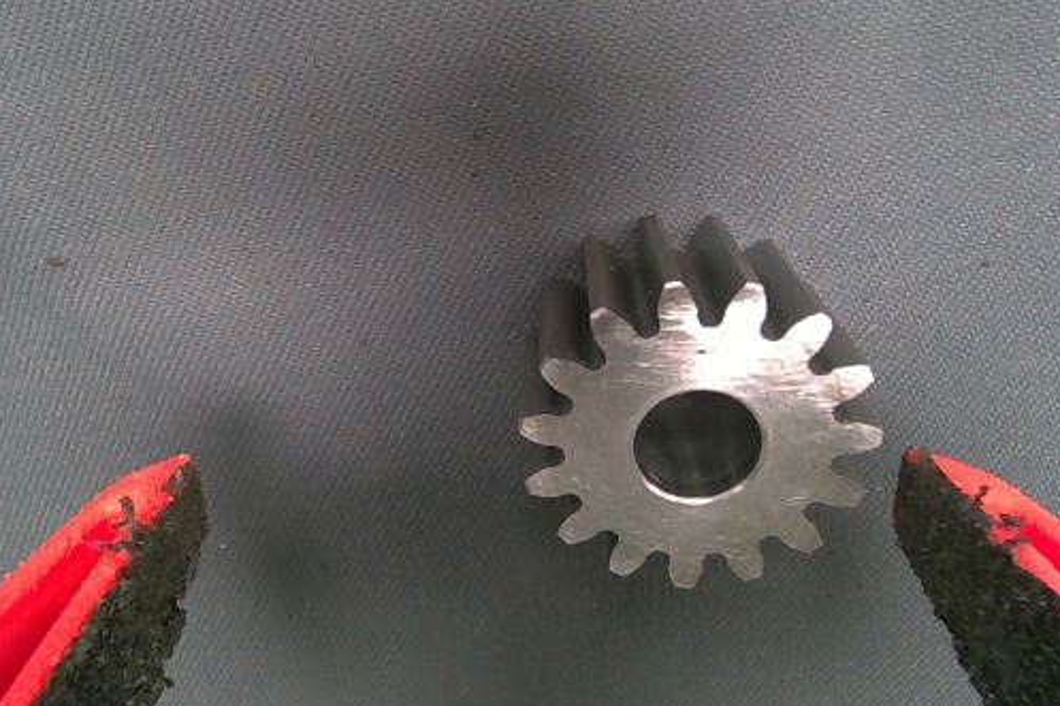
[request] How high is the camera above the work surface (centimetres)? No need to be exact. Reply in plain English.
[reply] The lens's height over the work surface is 11 cm.
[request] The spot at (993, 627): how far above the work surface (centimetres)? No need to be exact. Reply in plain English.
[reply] Measured up from the work surface, the spot at (993, 627) is at 4 cm.
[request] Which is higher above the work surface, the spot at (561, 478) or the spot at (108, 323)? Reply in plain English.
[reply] The one that's higher is the spot at (561, 478).
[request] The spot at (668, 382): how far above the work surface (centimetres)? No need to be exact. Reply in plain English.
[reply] Measured up from the work surface, the spot at (668, 382) is at 3 cm.
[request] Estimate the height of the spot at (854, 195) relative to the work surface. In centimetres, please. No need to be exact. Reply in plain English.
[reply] Measured up from the work surface, the spot at (854, 195) is at 0 cm.
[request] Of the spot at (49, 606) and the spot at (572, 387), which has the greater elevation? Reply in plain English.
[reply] Of the spot at (49, 606) and the spot at (572, 387), the spot at (49, 606) is higher.
